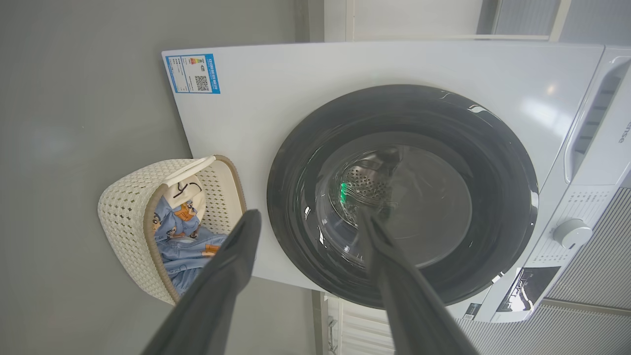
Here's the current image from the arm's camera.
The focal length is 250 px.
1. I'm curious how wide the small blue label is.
0.065 m, roughly.
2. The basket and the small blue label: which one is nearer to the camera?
Looks like the basket.
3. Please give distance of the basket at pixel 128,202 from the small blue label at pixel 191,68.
About 0.247 m apart.
